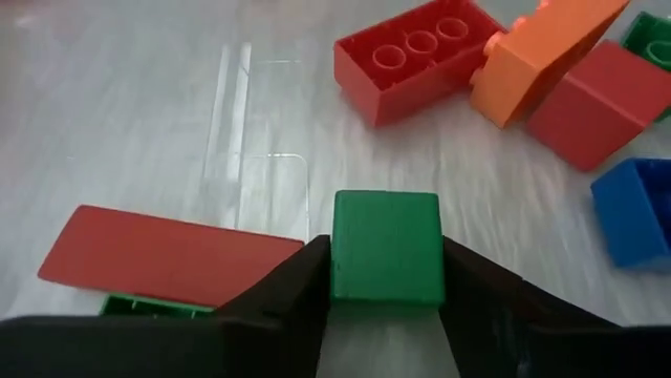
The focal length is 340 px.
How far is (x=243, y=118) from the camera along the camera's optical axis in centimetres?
14.4

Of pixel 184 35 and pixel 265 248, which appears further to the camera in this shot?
pixel 184 35

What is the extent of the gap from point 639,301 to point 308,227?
0.12m

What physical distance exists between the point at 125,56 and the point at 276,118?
0.08m

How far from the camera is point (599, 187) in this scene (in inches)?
4.77

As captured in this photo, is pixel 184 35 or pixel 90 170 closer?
pixel 90 170

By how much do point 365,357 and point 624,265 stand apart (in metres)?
0.09

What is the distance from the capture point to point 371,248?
9.1 cm

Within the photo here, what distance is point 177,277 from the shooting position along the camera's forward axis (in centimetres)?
9.8

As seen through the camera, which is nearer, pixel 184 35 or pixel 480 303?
pixel 480 303

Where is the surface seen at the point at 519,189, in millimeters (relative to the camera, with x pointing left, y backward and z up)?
(-70, -131, 1)

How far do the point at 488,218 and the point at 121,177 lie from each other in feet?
0.46

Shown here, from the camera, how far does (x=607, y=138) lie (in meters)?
0.12

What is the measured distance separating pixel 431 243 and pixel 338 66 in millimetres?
84

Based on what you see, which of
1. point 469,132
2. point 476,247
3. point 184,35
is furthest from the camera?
point 184,35

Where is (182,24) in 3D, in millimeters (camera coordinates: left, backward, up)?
(78, -169, 84)

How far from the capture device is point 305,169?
0.438 ft

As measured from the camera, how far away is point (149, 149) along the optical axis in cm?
13.6

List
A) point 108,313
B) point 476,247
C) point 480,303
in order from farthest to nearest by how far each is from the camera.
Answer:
point 476,247, point 108,313, point 480,303

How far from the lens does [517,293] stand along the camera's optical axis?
66 mm

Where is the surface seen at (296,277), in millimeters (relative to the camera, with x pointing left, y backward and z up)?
(9, -76, -19)

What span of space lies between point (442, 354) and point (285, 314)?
0.221 feet

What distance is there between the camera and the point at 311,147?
0.14 meters
